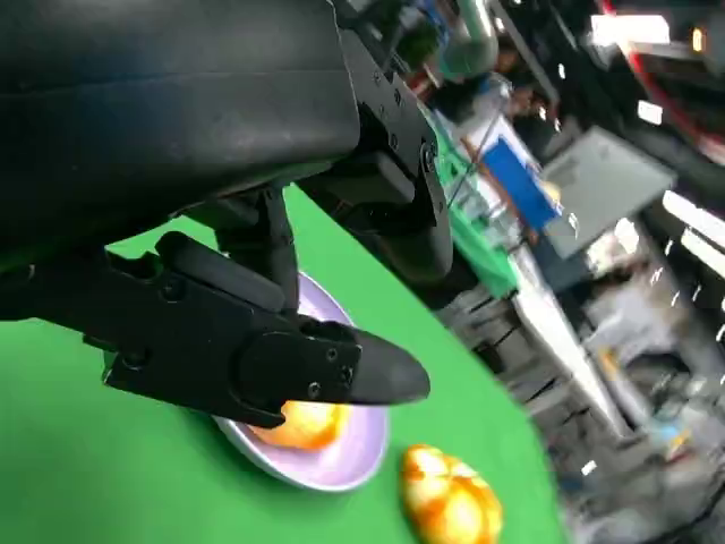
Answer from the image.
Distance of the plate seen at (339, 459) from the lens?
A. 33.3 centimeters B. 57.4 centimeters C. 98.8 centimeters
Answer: A
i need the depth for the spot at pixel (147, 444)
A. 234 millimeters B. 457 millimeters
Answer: A
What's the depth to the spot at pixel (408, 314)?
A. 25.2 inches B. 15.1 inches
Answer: A
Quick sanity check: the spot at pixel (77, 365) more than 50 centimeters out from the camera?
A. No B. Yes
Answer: A
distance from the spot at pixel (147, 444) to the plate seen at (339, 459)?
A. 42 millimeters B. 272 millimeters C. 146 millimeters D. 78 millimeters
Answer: C
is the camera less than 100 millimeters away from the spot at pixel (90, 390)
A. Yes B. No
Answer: B
